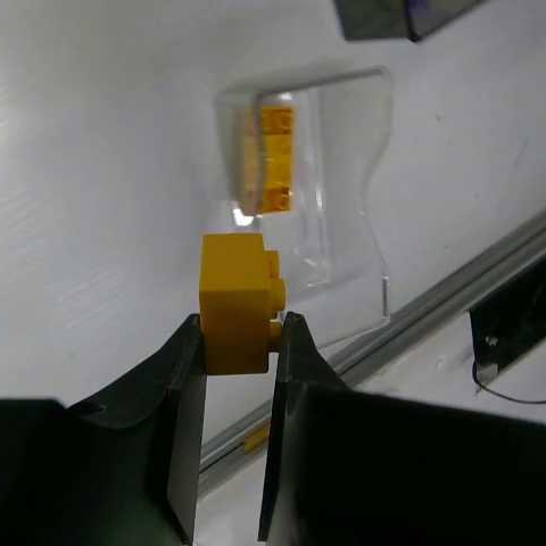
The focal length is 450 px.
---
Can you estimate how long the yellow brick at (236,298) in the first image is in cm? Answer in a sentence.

I'd guess 4.4 centimeters.

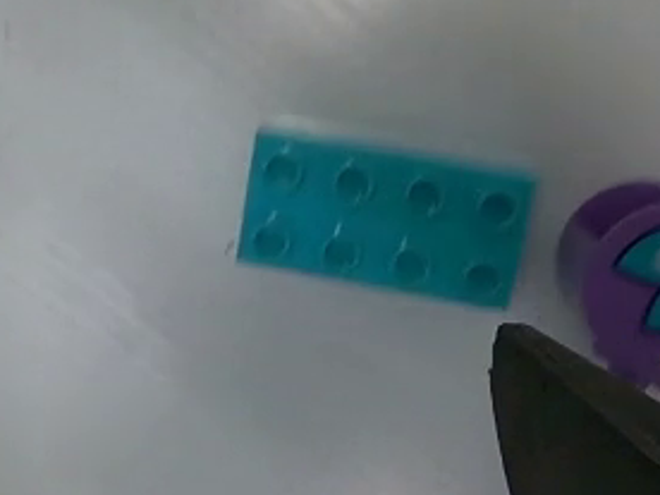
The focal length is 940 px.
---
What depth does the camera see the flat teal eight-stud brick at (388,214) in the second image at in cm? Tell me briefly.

Depth: 21.1 centimeters.

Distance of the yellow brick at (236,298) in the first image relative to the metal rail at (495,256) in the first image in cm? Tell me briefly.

Looks like 38.7 centimeters.

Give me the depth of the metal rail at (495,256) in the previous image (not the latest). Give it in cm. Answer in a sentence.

The metal rail at (495,256) in the previous image (not the latest) sits about 42.5 centimeters away.

